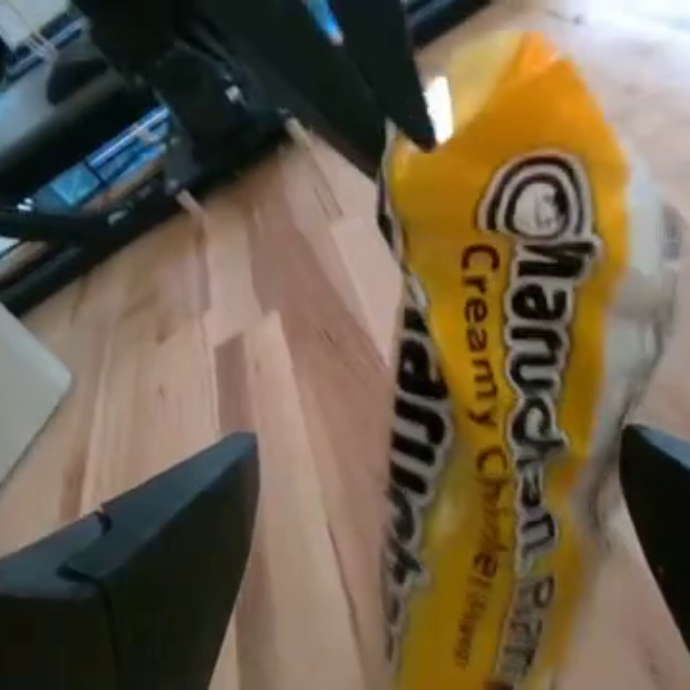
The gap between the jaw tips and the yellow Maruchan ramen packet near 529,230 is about 4 centimeters.
